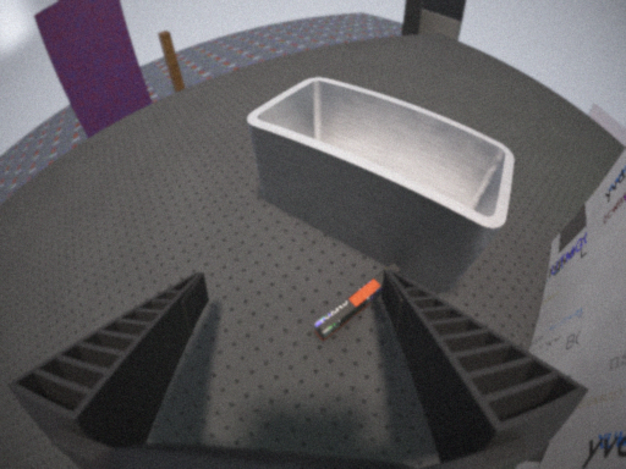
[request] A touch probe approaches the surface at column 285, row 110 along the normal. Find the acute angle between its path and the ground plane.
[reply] 0 degrees
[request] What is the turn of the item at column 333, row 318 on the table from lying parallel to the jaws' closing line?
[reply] 37 degrees
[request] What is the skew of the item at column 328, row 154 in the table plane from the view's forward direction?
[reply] 54 degrees
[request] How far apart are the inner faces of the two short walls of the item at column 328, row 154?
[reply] 15.3 cm
